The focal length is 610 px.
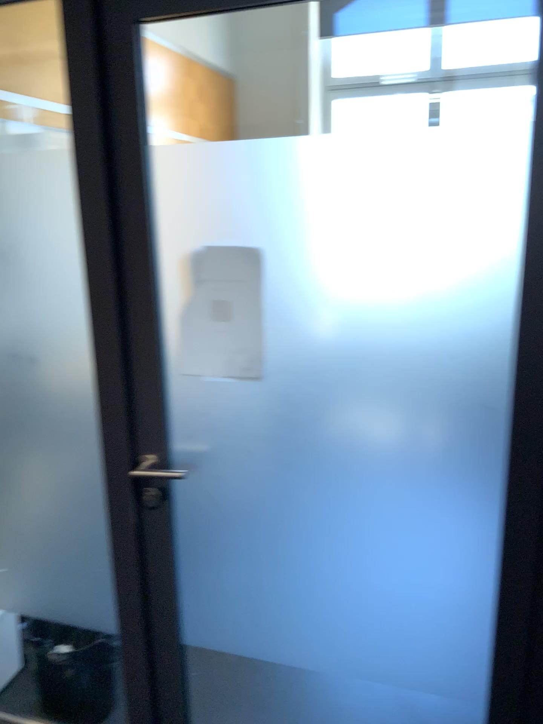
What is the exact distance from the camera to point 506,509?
1.23 meters

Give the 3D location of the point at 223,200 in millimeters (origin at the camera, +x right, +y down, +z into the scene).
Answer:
(-100, -326, 1292)

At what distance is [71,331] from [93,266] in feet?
0.60

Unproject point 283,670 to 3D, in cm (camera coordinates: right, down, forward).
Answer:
(4, 108, 208)

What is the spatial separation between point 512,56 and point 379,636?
1.23 meters

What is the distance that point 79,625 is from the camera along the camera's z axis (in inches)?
69.2

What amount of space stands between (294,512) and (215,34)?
414 centimetres

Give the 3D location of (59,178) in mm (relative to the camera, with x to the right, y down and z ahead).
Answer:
(-479, -400, 1379)

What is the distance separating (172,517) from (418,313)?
0.79 m

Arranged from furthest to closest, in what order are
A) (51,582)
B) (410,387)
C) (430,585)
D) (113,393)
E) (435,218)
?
(51,582) > (113,393) > (430,585) > (410,387) > (435,218)

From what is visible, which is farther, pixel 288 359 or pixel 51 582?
pixel 51 582

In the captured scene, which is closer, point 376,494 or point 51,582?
point 376,494

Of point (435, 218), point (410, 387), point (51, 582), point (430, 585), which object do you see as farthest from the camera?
point (51, 582)

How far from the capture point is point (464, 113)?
1099mm

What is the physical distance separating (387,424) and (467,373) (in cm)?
20

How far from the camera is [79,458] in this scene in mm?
1555

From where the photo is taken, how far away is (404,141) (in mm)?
1142

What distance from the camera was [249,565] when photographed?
4.84 feet

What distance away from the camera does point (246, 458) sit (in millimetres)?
1415

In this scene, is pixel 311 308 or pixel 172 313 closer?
pixel 311 308

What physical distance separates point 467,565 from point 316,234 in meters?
0.77

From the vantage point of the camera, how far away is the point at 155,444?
1.45 meters

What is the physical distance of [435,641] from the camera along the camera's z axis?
4.47 ft
